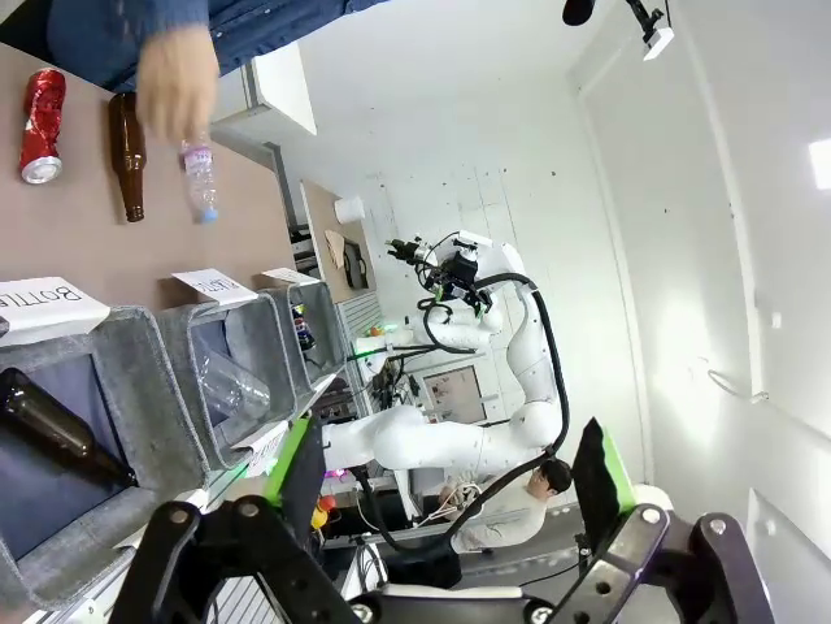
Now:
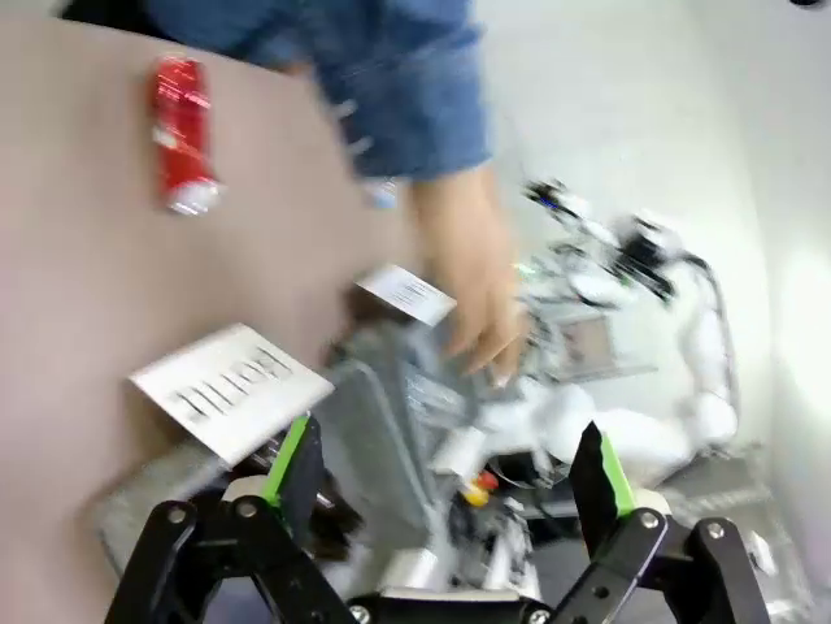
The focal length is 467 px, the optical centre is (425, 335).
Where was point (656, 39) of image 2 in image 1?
[528, 102]
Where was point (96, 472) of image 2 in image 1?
out of view
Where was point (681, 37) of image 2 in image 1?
[553, 99]
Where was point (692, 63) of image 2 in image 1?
[563, 124]
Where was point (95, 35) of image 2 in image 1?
[0, 48]
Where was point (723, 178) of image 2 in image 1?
[591, 233]
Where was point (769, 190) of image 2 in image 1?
[636, 240]
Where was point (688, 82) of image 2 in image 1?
[558, 142]
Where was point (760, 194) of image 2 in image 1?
[627, 245]
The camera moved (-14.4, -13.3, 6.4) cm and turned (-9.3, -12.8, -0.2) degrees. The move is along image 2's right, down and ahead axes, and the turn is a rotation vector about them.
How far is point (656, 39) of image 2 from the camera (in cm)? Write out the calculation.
Match in image 1: (528, 102)
Lens distortion: too large to triangulate
Estimated depth ≈ 210.4 cm
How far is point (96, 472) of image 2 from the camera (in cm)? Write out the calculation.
Match in image 1: out of view, so can't triangulate
Estimated depth ≈ 25.3 cm
